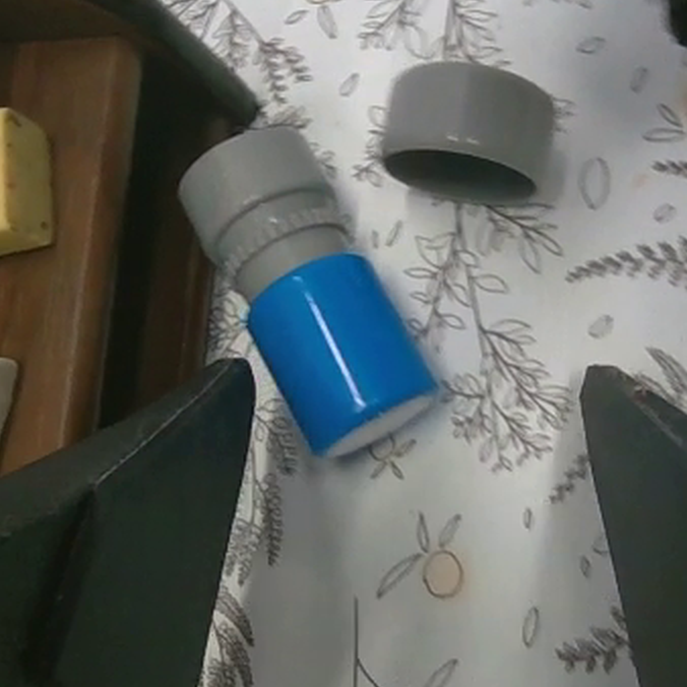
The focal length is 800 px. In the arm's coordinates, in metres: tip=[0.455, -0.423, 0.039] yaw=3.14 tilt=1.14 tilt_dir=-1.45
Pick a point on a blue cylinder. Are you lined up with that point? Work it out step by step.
Blue cylinder: pixel (342, 356)
Spot straight below the gripper: (415, 380)
Gap right in the picture ≈ -0.011 m
Gap up in the picture ≈ 0.003 m
Picture right, in the arm's axes = (cos(yaw), sin(yaw)) = (cos(3.14), sin(3.14)) = (-1.000, 0.002)
Picture up, in the arm's axes = (-sin(yaw), cos(yaw)) = (-0.002, -1.000)
Move = gap right · picture right + gap up · picture up = -0.011 · (-1.000, 0.002) + 0.003 · (-0.002, -1.000) = (0.011, -0.003) m
Goal = tip + move = (0.455, -0.423) + (0.011, -0.003) = (0.466, -0.426) m
Length of the move = √(0.011² + (-0.003)²) = 0.011 m
Lined up (within 0.02 m)? 0.011 < 0.02, so yes
